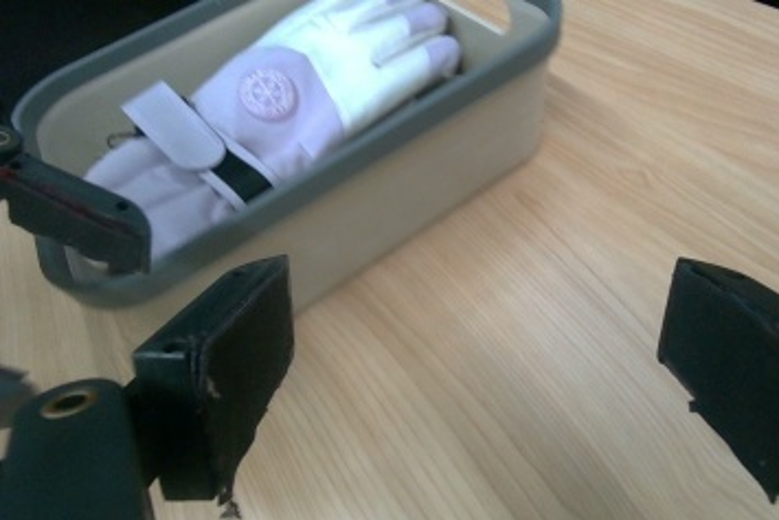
Is the width of the round embossed badge greater than 0.5 inches? (Y/N) -> Y.
In the wrist camera's frame, what's the left/right, up/down and forward/back translation from the round embossed badge near (266, 88) to the white glove near (354, 53)? Give it in inches. No need to be exact. -> right by 2, up by 1 and forward by 1
